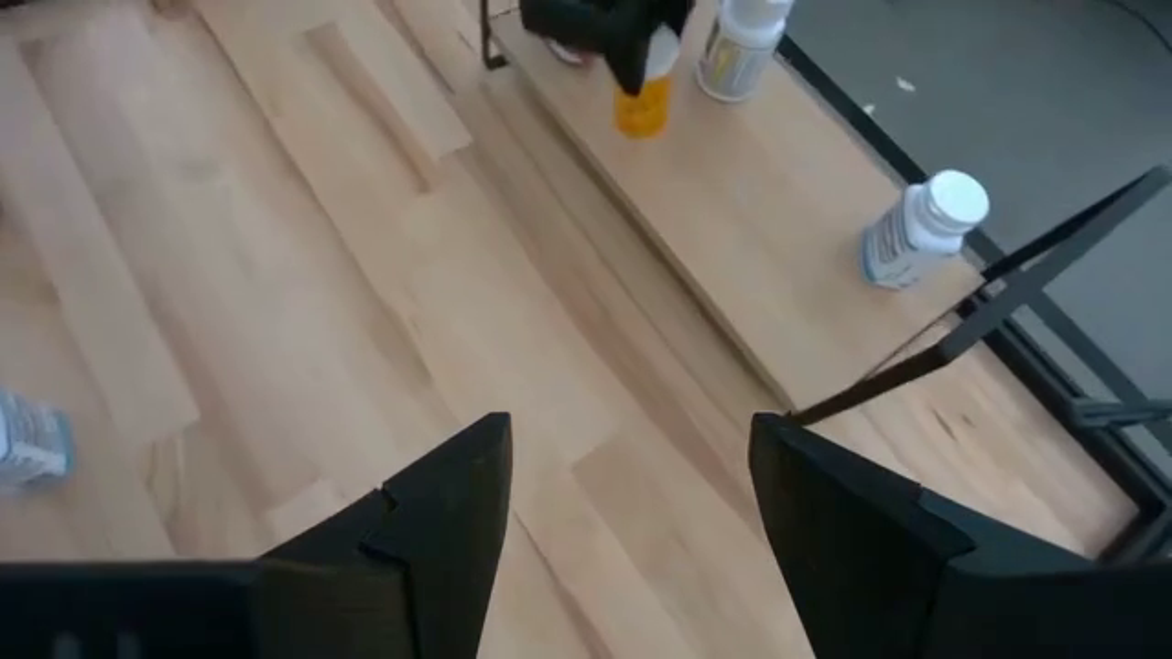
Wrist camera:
If the white-capped white bottle located at 912,238 swapped spots with whatever lies at the centre of the frame, would the white-capped white bottle located at 912,238 head right or left?
A. left
B. right
Answer: A.
Moving sideways, through which edge could the white cap located at 958,198 leave the frame after the shorter trip: right or left?
A. left
B. right
Answer: B.
